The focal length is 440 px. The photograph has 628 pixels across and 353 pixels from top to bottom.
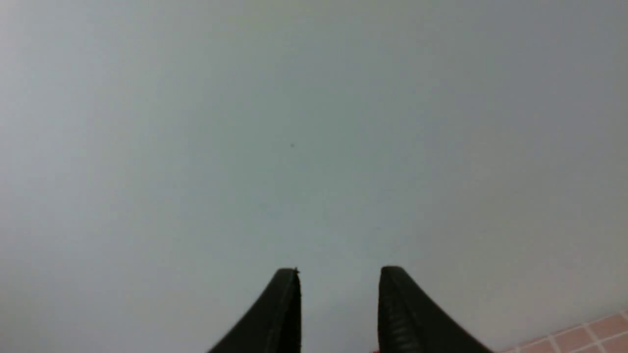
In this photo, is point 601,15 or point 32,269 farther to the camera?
point 32,269

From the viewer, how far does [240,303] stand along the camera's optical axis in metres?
0.654

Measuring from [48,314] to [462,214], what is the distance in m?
0.649

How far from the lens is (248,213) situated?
59.4 centimetres

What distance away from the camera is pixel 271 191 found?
577 millimetres

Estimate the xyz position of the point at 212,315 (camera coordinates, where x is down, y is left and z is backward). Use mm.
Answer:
(203, 154, -670)

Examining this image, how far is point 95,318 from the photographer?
27.52 inches

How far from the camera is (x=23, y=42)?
0.518m

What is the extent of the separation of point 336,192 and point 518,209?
22.2cm

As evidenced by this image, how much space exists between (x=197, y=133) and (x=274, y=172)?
10.7cm

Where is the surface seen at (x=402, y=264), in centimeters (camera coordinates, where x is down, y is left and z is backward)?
(11.1, -11.7, -59.2)

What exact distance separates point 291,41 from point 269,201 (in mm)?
205

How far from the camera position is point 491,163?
1.728ft

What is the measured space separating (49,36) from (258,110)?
0.250 m

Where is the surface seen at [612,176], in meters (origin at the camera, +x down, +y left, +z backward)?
(-0.005, -0.342, -0.512)

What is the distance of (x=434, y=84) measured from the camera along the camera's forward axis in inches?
19.80

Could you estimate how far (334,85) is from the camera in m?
0.516

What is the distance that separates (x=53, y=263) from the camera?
66.2 centimetres

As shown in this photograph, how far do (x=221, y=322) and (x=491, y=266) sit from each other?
396mm

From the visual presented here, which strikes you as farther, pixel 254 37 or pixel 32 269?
pixel 32 269

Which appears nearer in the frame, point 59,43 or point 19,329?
point 59,43
